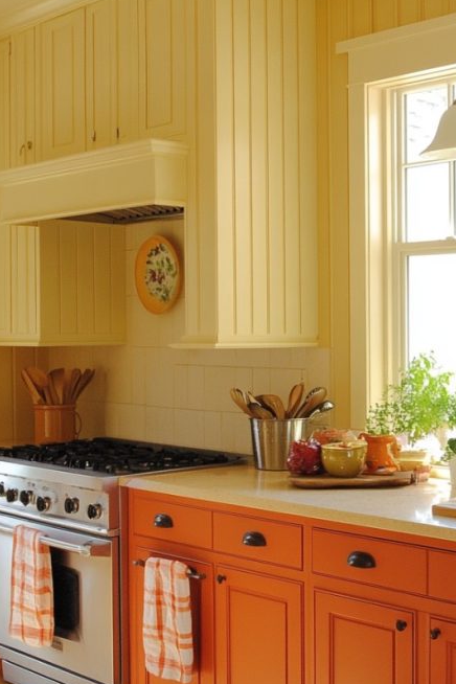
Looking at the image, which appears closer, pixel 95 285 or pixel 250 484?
pixel 250 484

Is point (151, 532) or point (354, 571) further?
point (151, 532)

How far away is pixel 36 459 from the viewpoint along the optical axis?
404 cm

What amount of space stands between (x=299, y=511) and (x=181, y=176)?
1304 mm

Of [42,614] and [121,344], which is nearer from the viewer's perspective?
[42,614]

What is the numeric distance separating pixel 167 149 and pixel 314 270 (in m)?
0.70

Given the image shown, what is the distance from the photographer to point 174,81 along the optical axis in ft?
12.0

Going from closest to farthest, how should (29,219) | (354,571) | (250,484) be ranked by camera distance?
(354,571), (250,484), (29,219)

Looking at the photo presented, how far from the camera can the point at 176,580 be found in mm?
3273

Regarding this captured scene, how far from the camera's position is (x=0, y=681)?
13.9ft

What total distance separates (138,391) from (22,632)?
1.15 meters

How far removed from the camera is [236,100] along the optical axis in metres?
3.59

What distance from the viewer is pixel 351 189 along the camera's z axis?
3.71 meters

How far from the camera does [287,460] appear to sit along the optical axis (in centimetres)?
362

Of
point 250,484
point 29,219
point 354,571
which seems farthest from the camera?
point 29,219

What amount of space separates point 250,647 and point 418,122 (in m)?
1.85

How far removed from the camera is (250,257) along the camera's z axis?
3646 millimetres

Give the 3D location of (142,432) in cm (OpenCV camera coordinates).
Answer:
(-37, 39, 452)

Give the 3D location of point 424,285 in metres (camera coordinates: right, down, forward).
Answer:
(0.68, -0.20, 3.63)

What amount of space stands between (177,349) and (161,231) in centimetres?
49

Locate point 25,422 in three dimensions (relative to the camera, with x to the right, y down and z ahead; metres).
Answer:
(-0.95, 0.38, 4.98)

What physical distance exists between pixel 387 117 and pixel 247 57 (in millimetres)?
536

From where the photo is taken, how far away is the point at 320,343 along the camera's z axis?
3.83 m
